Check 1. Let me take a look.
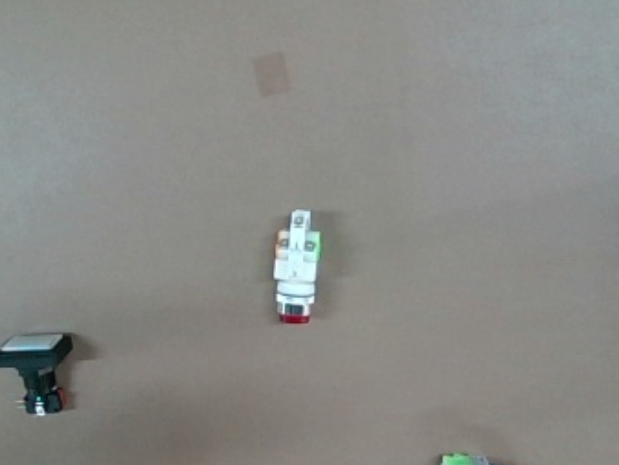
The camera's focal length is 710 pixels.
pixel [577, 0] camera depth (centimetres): 51.1
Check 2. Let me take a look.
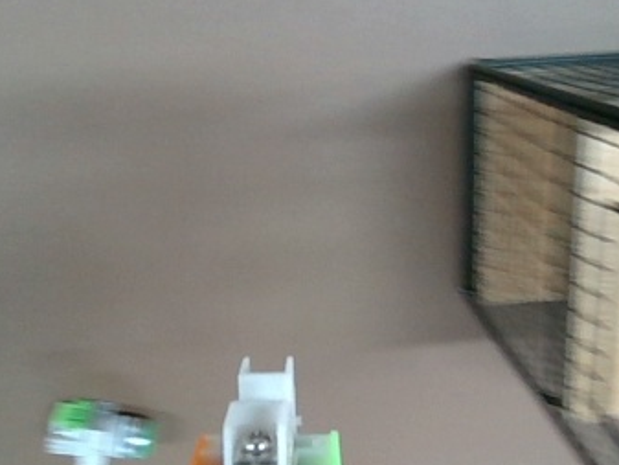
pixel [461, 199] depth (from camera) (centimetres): 46.6
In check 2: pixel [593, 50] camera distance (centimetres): 44.1
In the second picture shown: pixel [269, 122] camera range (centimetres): 44.1
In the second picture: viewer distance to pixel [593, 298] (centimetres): 33.4
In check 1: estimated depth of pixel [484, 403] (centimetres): 54.3
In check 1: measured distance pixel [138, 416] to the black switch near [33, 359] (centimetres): 9.3
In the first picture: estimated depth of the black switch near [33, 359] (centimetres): 53.4
